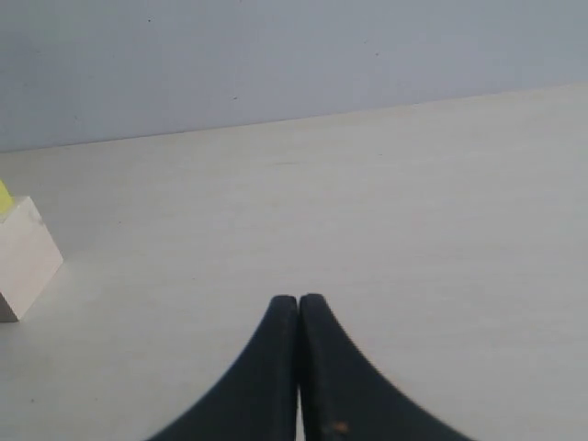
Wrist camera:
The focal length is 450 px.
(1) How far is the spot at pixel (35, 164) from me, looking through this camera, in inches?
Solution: Looks like 26.7 in.
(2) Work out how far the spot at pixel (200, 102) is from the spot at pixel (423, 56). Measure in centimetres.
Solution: Best guess: 33.9 cm.
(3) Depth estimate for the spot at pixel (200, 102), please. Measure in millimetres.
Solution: Depth: 706 mm.
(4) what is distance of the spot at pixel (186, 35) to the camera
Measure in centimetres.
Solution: Around 65.1 cm.
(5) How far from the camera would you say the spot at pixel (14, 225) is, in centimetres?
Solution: Somewhere near 40.4 cm.
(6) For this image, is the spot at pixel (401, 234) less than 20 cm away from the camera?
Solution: no
